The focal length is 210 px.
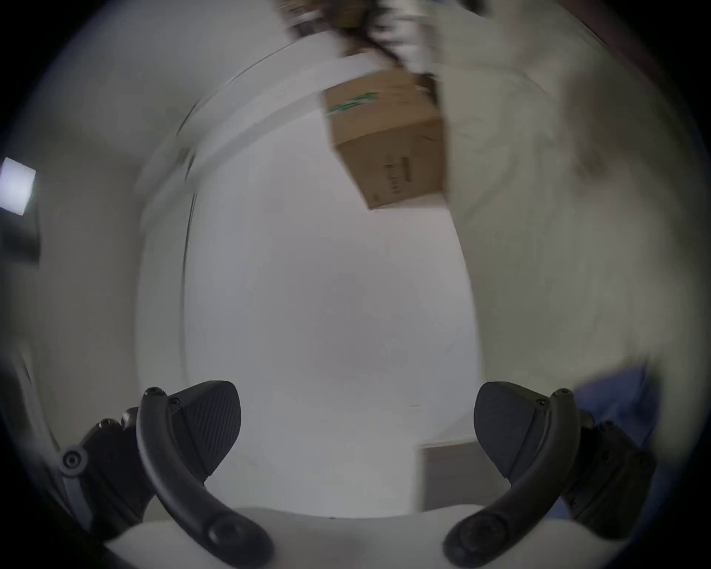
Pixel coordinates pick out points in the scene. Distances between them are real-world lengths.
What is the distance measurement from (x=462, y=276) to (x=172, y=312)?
2.978 m

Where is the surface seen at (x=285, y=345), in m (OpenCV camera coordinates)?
(-0.475, 0.407, 1.345)

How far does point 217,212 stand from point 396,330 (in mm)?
2086

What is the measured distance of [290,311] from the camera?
1370 mm

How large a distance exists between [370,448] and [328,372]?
22.74 inches

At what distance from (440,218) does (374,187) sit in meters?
0.437

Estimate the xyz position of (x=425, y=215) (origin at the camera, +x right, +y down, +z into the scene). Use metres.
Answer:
(0.426, -0.432, 1.200)

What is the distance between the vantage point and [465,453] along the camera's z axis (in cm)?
76.1

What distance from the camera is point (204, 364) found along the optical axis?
160.3 cm

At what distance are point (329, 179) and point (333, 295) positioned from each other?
861mm

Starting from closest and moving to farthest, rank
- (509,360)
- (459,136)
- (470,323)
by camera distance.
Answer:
(459,136) < (509,360) < (470,323)

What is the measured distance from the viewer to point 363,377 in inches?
45.78

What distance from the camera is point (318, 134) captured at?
155.9 centimetres

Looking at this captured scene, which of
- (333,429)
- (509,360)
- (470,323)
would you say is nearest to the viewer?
(509,360)

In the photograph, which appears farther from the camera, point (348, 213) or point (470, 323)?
point (348, 213)

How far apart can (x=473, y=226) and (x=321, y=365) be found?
3.718 feet

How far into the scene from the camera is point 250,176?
1.740m

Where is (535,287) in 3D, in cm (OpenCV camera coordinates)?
(44.4, 0.4, 39.7)

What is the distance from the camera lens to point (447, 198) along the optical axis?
3.213 ft

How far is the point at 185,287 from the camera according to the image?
73.24 inches

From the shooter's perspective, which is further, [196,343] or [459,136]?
[196,343]

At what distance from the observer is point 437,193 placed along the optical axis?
1.192 metres
